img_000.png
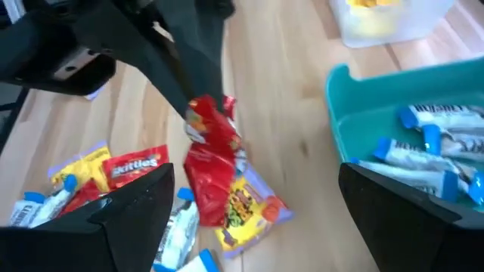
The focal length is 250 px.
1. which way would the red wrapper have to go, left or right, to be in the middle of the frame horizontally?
Right
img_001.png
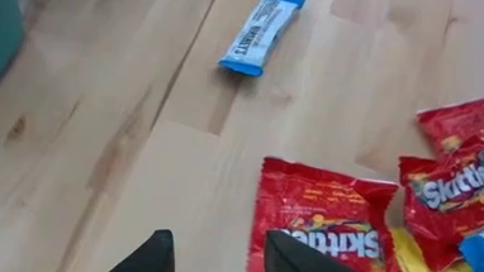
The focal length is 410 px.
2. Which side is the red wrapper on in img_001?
Right
